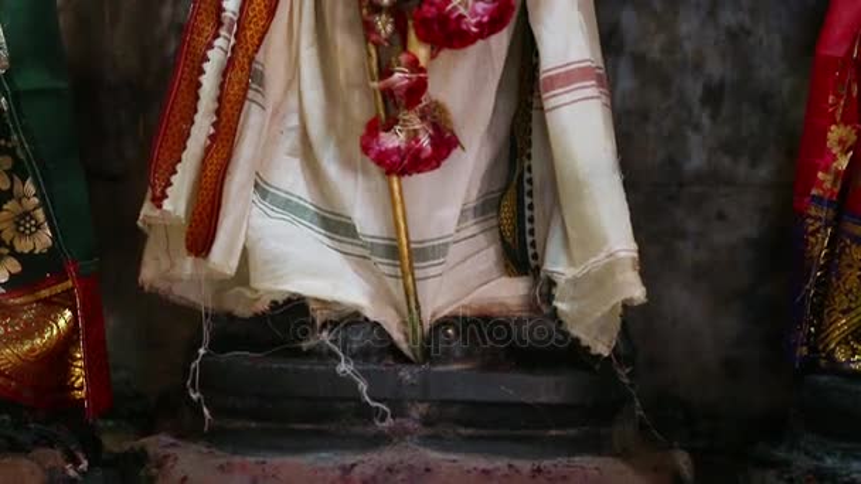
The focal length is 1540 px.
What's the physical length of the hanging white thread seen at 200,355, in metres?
0.18 m
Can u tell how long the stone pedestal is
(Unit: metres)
0.48 m
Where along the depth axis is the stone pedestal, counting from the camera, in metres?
1.71 m
